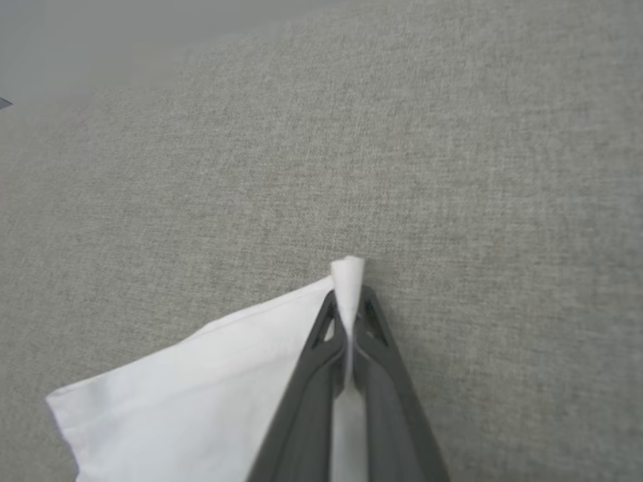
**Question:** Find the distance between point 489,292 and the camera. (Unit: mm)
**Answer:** 77

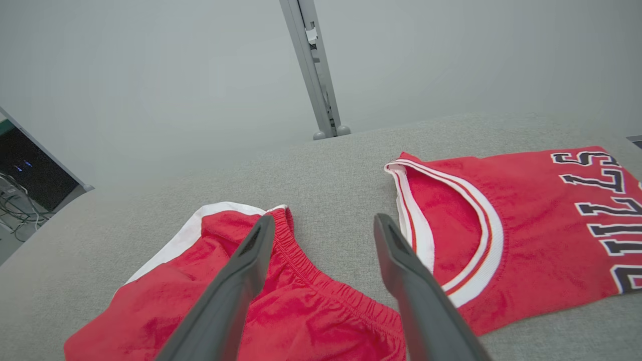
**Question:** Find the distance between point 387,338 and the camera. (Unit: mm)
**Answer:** 154

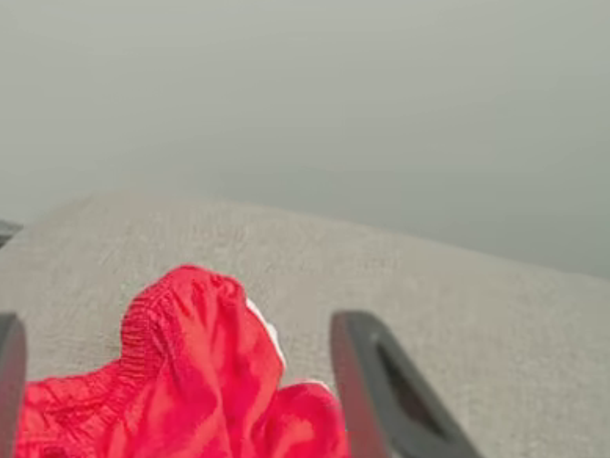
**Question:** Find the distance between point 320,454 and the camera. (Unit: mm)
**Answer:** 270

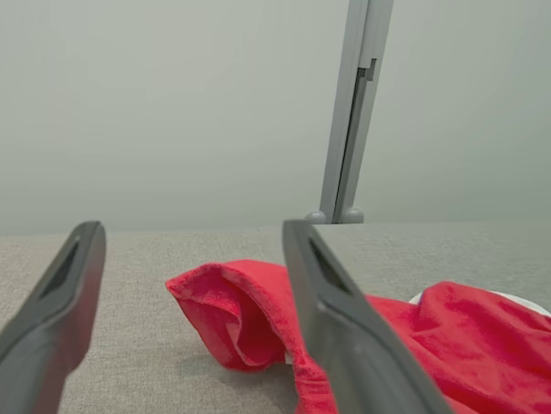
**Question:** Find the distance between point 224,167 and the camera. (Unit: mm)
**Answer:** 725

